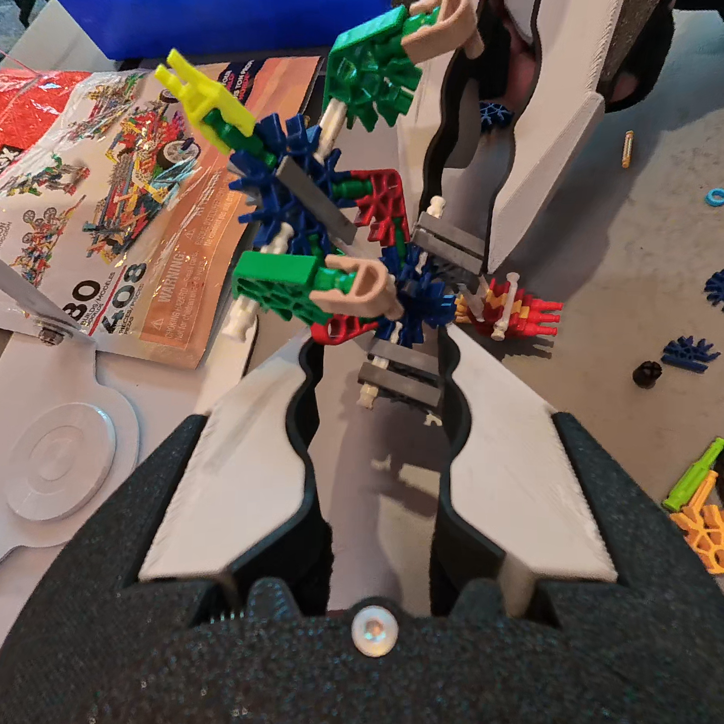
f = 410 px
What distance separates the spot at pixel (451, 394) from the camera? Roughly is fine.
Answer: Around 10 centimetres.
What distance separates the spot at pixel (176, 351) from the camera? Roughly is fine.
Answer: Around 23 centimetres.
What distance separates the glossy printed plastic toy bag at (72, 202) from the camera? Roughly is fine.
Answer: Around 31 centimetres.
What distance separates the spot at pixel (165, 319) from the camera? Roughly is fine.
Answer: Around 24 centimetres.
